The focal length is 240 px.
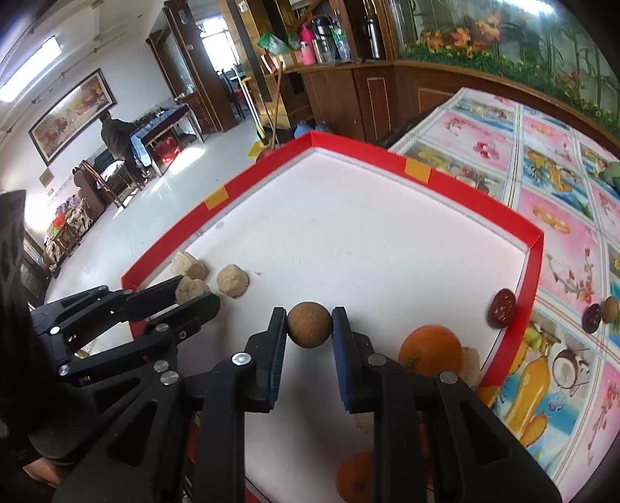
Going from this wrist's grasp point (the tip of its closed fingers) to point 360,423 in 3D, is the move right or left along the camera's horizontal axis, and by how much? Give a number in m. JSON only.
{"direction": "right", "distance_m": 0.023}

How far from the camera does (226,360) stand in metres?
0.076

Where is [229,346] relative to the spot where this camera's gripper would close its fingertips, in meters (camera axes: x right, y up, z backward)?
(-0.052, -0.024, -0.014)

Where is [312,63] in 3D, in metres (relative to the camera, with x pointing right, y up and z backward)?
(0.038, 1.297, -1.229)

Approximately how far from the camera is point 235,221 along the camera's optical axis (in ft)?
0.715

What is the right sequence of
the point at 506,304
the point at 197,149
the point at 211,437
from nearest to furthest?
the point at 211,437, the point at 506,304, the point at 197,149

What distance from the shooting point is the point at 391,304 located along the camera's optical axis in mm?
139

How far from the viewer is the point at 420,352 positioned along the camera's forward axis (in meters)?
0.094

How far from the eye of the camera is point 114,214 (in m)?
2.626

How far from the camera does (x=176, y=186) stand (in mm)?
2297

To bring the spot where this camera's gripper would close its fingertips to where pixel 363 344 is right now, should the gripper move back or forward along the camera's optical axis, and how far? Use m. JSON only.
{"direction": "back", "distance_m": 0.039}

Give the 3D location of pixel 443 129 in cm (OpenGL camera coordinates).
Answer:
(19.4, 18.0, -26.5)

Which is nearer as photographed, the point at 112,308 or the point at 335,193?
the point at 112,308

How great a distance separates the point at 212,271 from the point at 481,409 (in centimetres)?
19.5

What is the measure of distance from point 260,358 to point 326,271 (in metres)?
0.092

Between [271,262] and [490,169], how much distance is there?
0.266 m

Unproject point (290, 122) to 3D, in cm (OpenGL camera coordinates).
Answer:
(-14.6, 113.1, -179.9)

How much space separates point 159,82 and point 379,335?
5.248 metres

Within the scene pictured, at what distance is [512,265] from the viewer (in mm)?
131

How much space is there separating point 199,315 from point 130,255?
2.218 meters

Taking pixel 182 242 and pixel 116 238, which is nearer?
pixel 182 242

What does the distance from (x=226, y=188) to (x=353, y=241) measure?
0.132 m

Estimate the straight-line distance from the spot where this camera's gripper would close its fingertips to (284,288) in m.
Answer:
0.039

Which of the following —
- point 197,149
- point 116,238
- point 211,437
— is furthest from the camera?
point 197,149

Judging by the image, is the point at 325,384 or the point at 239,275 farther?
the point at 239,275

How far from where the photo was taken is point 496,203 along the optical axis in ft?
0.449

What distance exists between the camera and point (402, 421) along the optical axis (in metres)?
0.048
